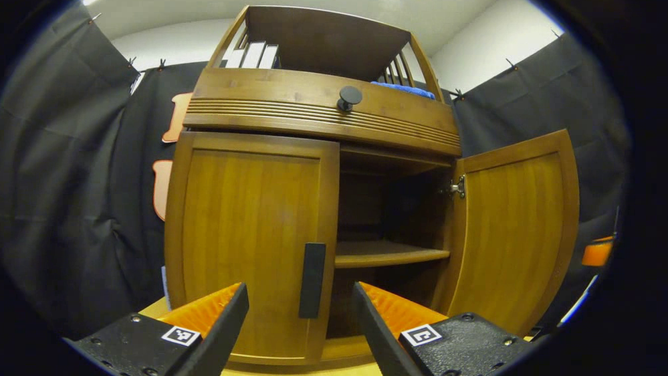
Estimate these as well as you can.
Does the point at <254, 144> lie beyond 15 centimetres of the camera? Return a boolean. True
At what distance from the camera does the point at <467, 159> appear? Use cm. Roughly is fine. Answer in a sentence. The camera sees the point at <467, 159> at a depth of 36 centimetres.
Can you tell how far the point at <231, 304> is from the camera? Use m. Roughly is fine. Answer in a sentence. The z-distance from the camera to the point at <231, 304> is 0.10 metres.
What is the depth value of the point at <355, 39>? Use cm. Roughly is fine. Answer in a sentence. The camera sees the point at <355, 39> at a depth of 60 centimetres.
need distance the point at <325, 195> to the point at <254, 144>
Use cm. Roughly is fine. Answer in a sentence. As the crow flies, the point at <325, 195> to the point at <254, 144> is 14 centimetres.
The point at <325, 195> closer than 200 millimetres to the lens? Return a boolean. False
